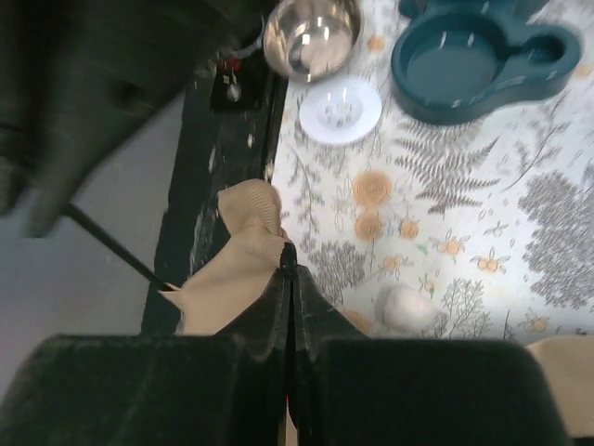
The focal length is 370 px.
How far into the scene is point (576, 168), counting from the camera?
Depth: 0.33 m.
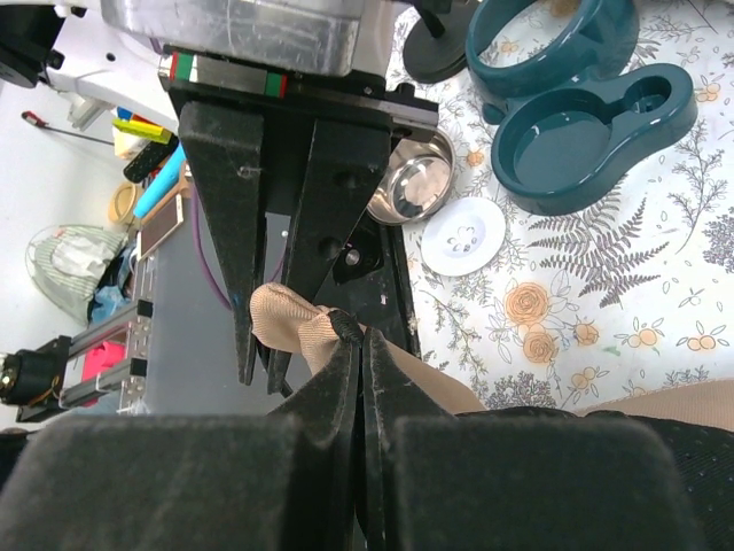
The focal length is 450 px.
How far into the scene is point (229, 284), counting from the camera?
Depth: 0.16 m.
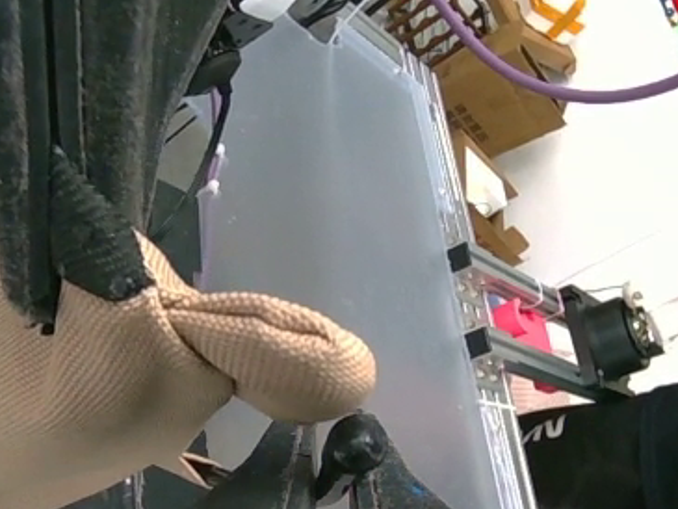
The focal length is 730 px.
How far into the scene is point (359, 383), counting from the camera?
Depth: 0.09 m.
